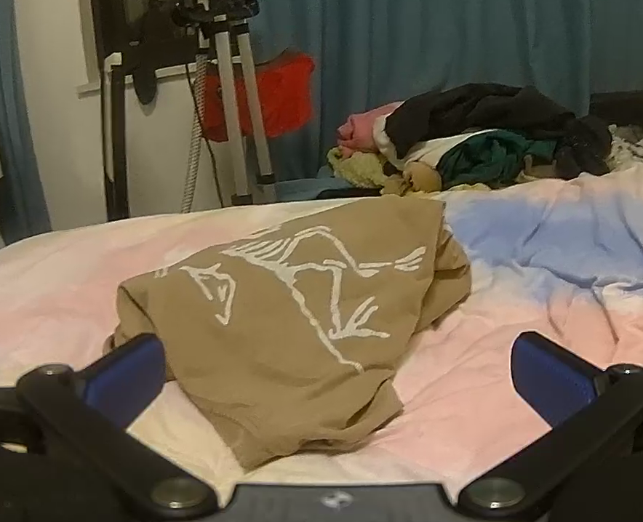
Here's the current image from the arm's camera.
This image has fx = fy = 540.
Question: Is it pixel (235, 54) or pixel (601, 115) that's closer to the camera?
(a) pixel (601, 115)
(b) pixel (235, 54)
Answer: (b)

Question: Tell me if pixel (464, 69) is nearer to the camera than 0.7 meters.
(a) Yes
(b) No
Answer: (b)

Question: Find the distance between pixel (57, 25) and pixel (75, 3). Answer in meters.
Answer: 0.1 meters

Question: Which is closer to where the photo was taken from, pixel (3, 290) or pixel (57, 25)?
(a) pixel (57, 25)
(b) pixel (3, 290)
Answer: (b)

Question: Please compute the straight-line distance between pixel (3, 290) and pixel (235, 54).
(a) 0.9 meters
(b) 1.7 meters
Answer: (a)

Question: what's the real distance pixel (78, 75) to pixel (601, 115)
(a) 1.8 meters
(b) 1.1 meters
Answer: (a)

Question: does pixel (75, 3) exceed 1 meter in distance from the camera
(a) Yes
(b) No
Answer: (a)

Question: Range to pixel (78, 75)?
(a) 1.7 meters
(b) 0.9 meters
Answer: (a)

